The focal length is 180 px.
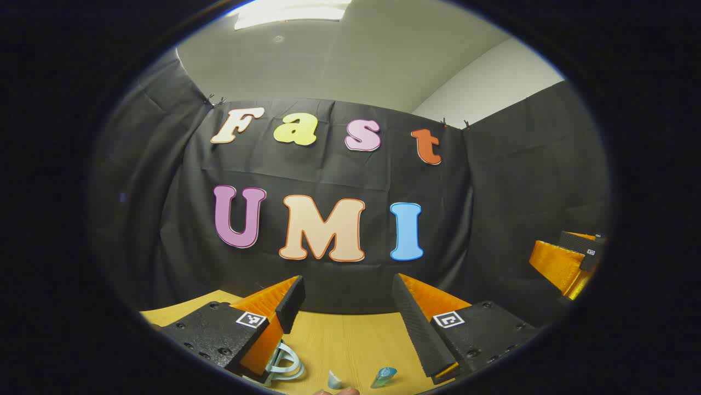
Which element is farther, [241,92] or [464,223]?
[241,92]

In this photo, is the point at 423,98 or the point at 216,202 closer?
the point at 216,202

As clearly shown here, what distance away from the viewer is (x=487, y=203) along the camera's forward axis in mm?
642

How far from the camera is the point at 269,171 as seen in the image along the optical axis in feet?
2.296

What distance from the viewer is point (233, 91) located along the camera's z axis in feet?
5.393

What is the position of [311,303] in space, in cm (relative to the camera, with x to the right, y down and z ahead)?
(-17.2, 51.3, 64.1)

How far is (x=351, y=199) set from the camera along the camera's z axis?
0.712 meters

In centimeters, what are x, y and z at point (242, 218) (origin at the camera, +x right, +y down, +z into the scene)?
(-46.4, 8.5, 65.5)

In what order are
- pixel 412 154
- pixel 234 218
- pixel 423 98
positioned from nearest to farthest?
1. pixel 234 218
2. pixel 412 154
3. pixel 423 98

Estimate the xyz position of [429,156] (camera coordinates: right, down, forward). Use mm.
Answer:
(396, -254, 793)

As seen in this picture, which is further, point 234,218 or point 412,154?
point 412,154

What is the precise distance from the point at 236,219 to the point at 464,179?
44.58 inches

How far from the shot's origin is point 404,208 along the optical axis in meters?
0.724

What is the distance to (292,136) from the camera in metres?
0.753

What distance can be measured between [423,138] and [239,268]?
115.9 cm

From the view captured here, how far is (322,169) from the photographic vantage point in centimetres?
72.2

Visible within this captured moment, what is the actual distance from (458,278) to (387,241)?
488mm

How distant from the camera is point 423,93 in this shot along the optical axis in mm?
1498

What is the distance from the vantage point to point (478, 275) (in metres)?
0.615

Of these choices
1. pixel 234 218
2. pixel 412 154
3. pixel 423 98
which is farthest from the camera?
pixel 423 98

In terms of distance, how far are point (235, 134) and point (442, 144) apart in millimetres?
1099

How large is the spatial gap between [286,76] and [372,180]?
2117mm

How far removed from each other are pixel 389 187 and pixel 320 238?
37.6 centimetres
